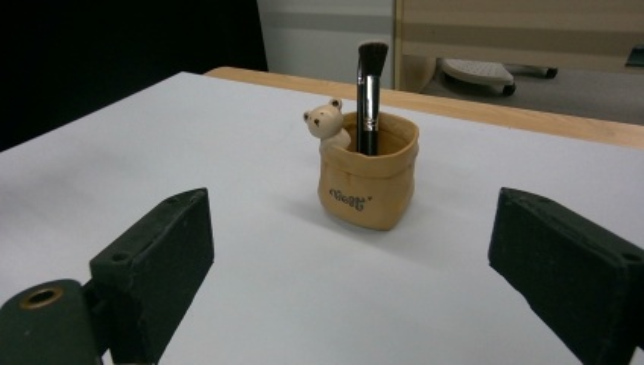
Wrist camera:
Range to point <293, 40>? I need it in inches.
Approx. 65.2 inches.
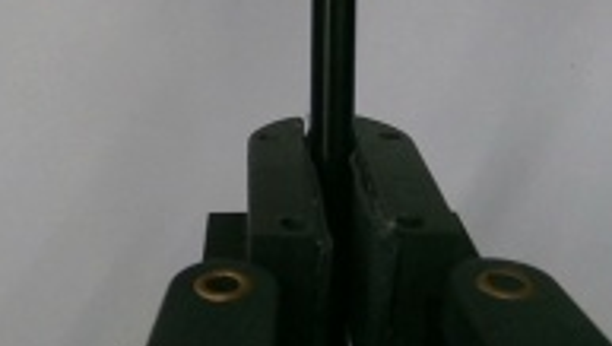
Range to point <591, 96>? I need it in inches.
Approx. 6.7 inches.
